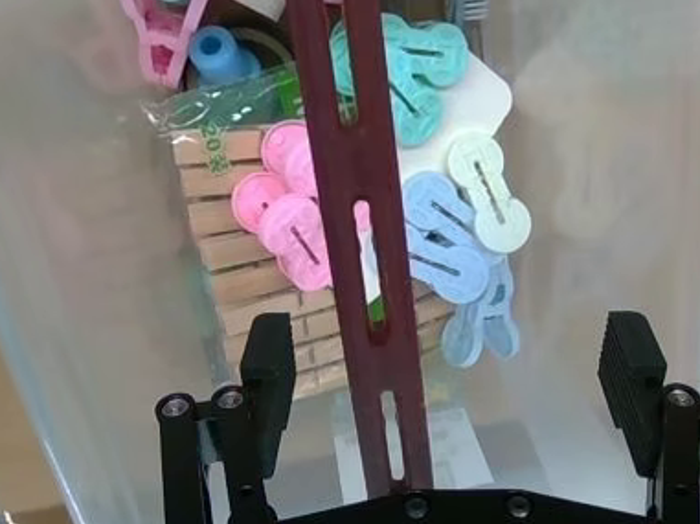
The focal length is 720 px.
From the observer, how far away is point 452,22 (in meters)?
0.302

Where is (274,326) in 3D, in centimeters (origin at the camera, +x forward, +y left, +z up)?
(17.6, 1.8, -1.6)

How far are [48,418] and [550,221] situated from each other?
0.246m

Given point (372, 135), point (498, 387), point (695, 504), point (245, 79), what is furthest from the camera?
point (498, 387)

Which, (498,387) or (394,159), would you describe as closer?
(394,159)

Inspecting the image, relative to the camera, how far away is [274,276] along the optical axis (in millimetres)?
312

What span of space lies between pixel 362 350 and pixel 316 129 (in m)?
0.056

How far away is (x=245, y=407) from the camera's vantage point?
0.508ft

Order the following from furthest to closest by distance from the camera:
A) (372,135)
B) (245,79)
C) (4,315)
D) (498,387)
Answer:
(498,387) → (245,79) → (4,315) → (372,135)

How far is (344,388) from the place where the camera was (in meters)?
0.343

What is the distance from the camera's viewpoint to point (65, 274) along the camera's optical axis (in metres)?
0.345

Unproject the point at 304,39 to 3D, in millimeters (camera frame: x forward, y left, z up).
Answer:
(144, 9, 44)

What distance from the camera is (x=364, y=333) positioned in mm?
175

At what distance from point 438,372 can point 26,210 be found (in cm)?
20.4

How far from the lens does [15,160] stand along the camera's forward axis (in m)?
0.321

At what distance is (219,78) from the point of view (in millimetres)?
286

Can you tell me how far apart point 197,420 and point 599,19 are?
257mm

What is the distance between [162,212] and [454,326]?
0.142 metres

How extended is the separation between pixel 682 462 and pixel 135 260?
26.8cm

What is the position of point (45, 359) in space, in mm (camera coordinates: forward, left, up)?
(196, 80, -26)

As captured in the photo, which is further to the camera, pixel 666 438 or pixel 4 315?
pixel 4 315

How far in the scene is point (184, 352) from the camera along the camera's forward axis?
366 millimetres

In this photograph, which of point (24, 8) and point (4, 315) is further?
point (24, 8)
